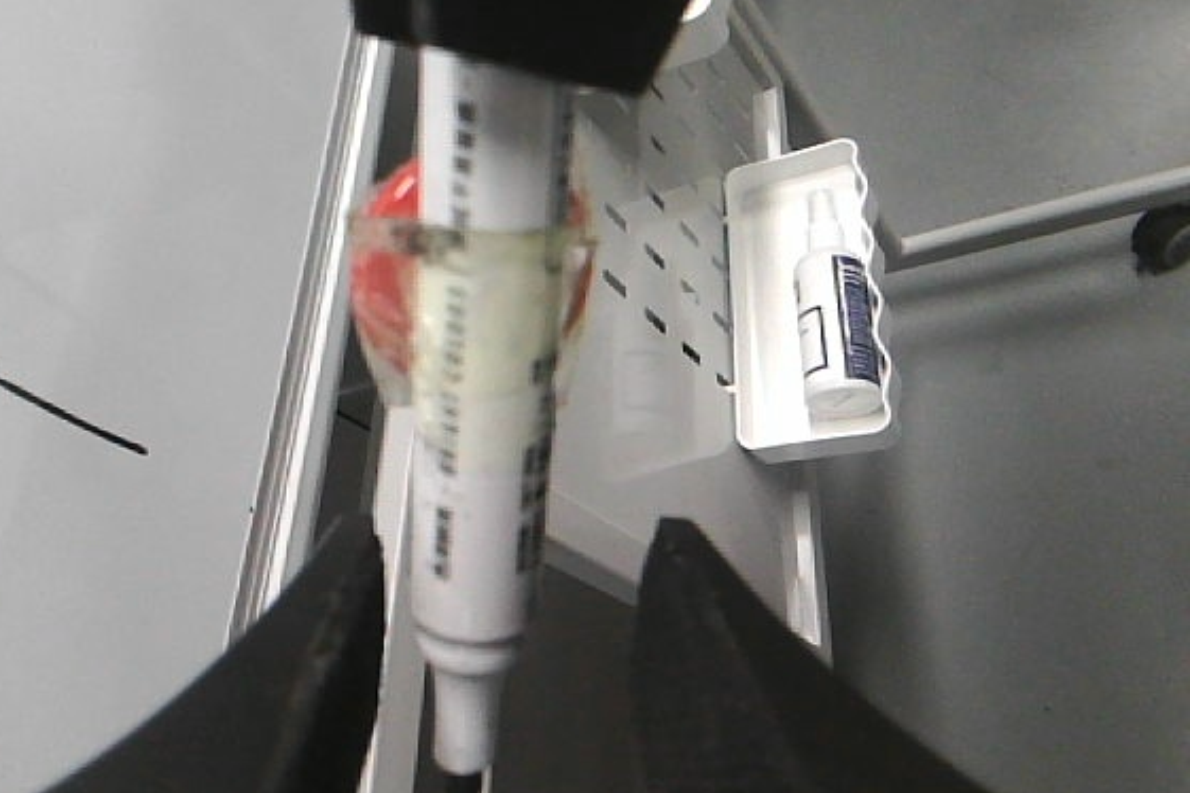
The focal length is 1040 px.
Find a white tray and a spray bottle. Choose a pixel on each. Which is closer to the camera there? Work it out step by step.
White tray: at (764, 263), depth ≈ 64.8 cm
Spray bottle: at (834, 310), depth ≈ 58.9 cm
Depths: 58.9 < 64.8
Closer to the camera: spray bottle
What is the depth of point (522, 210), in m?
0.09
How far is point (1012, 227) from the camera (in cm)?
102.2
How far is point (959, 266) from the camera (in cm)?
109.9
